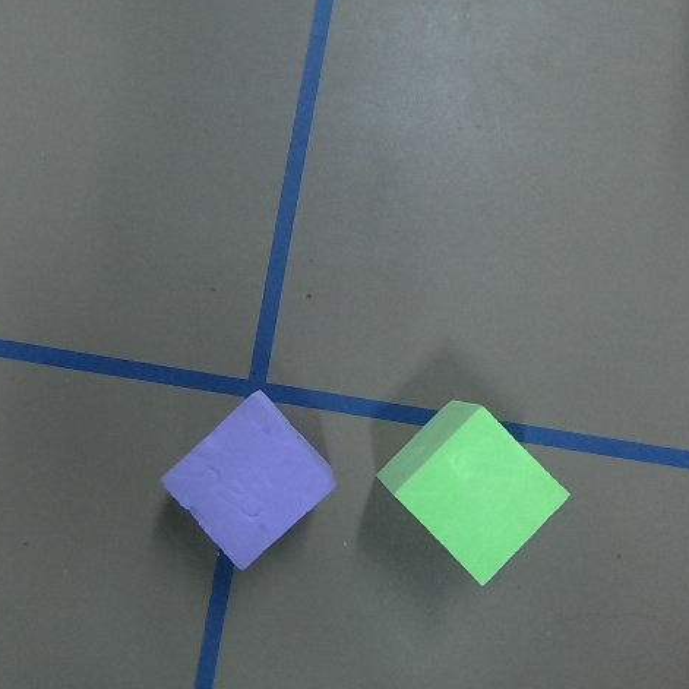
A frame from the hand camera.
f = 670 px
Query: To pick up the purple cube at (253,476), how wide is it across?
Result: approx. 6.3 centimeters
